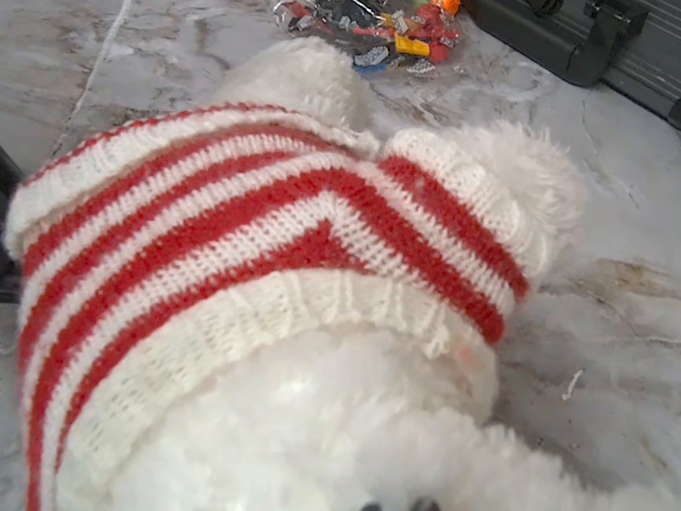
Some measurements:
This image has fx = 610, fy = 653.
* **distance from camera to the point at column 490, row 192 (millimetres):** 155
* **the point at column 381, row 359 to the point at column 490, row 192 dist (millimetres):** 55
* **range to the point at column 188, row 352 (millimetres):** 125
